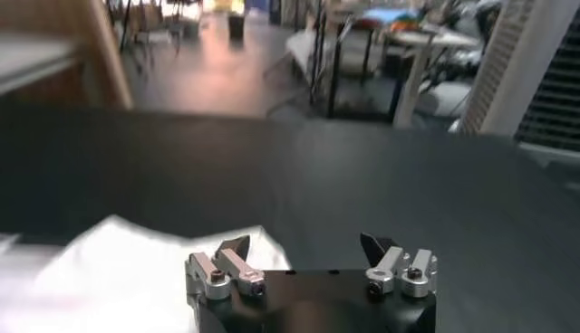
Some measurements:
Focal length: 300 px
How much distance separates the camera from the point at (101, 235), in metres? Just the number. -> 0.317
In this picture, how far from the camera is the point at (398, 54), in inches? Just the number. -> 140.0
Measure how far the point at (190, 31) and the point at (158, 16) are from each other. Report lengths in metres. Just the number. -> 0.506
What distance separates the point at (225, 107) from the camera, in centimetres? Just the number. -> 259.2
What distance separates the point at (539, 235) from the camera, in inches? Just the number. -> 13.8
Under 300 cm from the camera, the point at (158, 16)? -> No.
